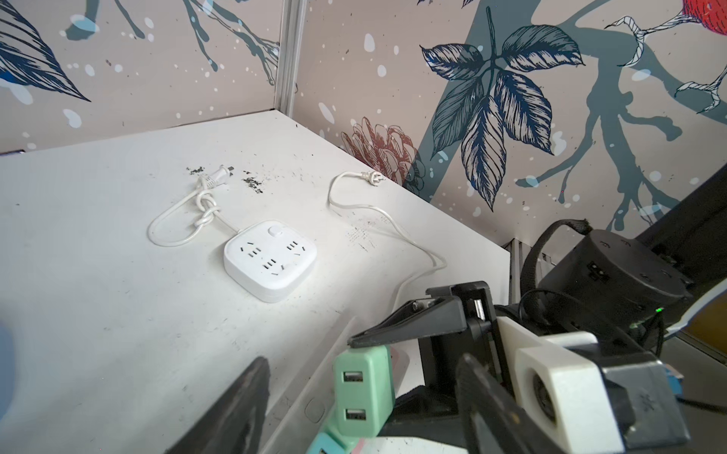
### If the image were displayed upside down on a monitor, which of the green adapter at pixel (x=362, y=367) or the white square socket would a viewer see further down the screen?
The white square socket

### With a gradient filter shading the lower part of the frame, which of the green adapter or the white square socket receives heavier shading?
The green adapter

### If the camera may only move in a straight line, which of the green adapter or the white square socket is the longer trip to bump?
The white square socket

### Would a camera move just long enough to touch the green adapter be too short to touch the white square socket?
Yes

